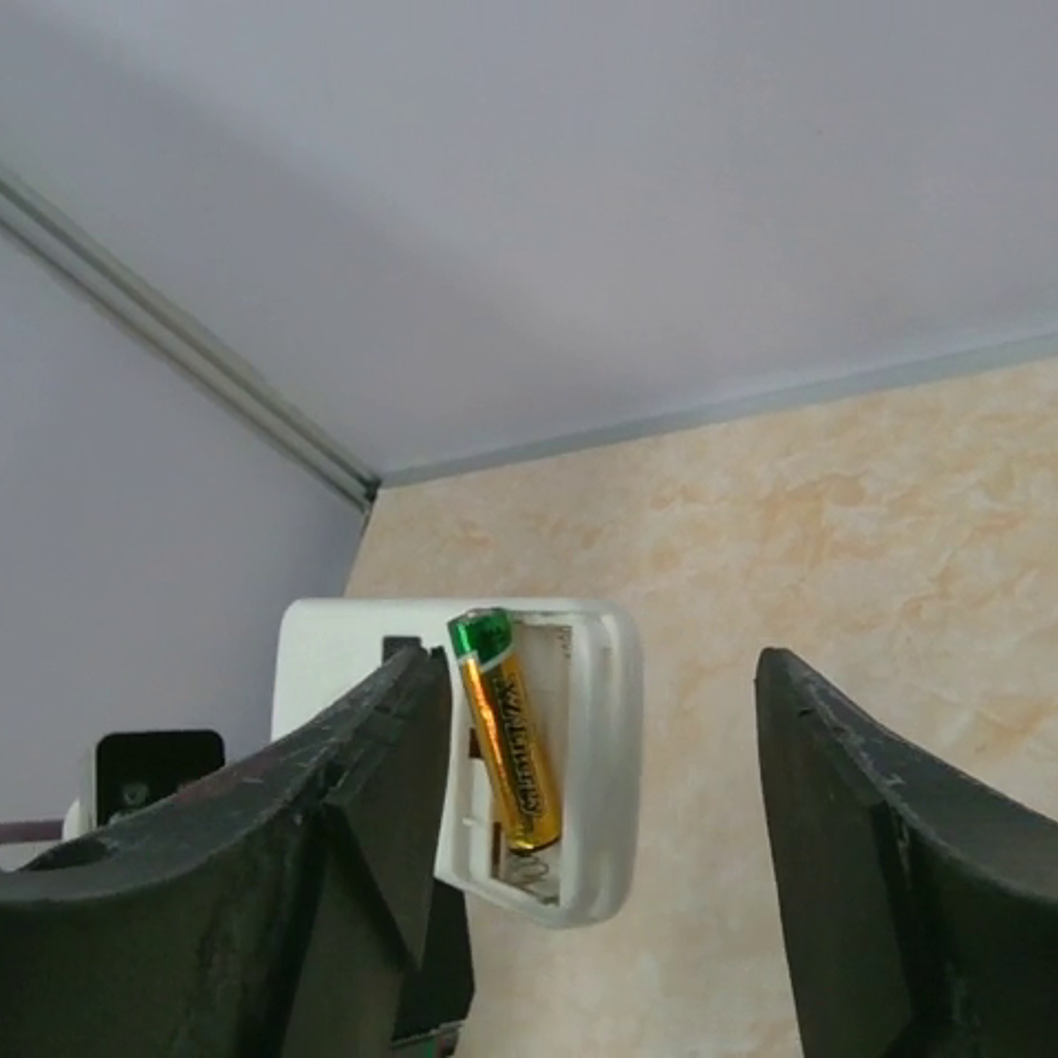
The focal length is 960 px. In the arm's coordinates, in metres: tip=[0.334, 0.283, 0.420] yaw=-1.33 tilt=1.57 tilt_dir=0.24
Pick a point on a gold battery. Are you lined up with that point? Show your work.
Gold battery: at (508, 728)
Spot straight below the gripper: (606, 675)
Offset right in the image ≈ -0.020 m
Offset up in the image ≈ -0.003 m
Image right, in the arm's axes = (cos(yaw), sin(yaw)) = (cos(-1.33), sin(-1.33)) = (0.238, -0.971)
Image up, in the arm's axes = (-sin(yaw), cos(yaw)) = (0.971, 0.238)
Move = offset right × image right + offset up × image up = -0.020 × (0.238, -0.971) + (-0.003) × (0.971, 0.238) = (-0.008, 0.019) m
Target = tip + move = (0.334, 0.283) + (-0.008, 0.019) = (0.326, 0.302) m
Distance to move = √((-0.008)² + 0.019²) = 0.021 m
Lined up (within 0.02 m)? 0.021 ≥ 0.02, so no
